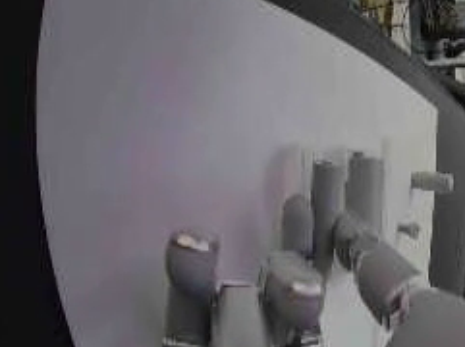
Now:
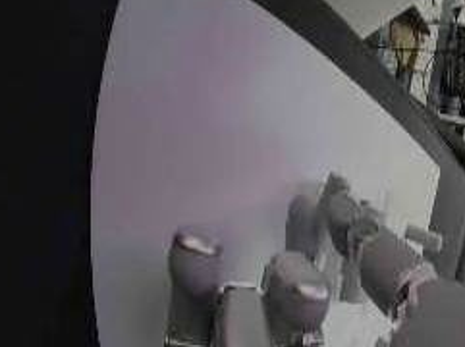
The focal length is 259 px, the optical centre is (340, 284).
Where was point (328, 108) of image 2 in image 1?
[304, 67]
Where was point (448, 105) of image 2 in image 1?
[433, 50]
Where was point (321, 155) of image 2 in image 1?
[305, 117]
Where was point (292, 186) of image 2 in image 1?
[280, 156]
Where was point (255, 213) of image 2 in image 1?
[245, 194]
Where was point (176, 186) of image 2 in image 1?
[153, 188]
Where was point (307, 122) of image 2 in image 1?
[284, 86]
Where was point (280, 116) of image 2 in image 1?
[252, 86]
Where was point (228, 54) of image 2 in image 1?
[183, 39]
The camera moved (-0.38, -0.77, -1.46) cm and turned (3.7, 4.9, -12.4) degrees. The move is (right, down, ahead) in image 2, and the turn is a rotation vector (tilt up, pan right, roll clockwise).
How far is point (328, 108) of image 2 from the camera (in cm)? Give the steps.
Match in image 1: (304, 67)
Lens distortion: too large to triangulate
Depth by eye ≈ 15.4 cm
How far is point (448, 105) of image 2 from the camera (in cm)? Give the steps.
Match in image 1: (433, 50)
Lens distortion: too large to triangulate
Depth by eye ≈ 104.5 cm
